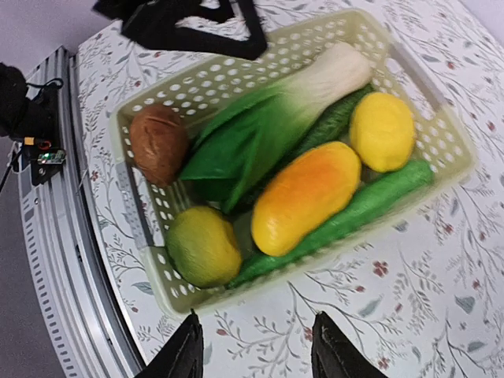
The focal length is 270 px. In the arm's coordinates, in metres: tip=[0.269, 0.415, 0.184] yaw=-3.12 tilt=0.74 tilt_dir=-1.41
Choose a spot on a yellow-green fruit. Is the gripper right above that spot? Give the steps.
Yellow-green fruit: pixel (203, 246)
Spot straight below the gripper: (278, 287)
Offset right in the image ≈ -0.053 m
Offset up in the image ≈ 0.039 m
Image right, in the arm's axes = (cos(yaw), sin(yaw)) = (cos(-3.12), sin(-3.12)) = (-1.000, -0.022)
Image up, in the arm's axes = (-sin(yaw), cos(yaw)) = (0.022, -1.000)
Move = offset right × image right + offset up × image up = -0.053 × (-1.000, -0.022) + 0.039 × (0.022, -1.000) = (0.054, -0.038) m
Goal = tip + move = (0.269, 0.415) + (0.054, -0.038) = (0.323, 0.377) m
Length of the move = √(0.054² + (-0.038)²) = 0.066 m
Lined up (within 0.02 m)? 0.066 ≥ 0.02, so no
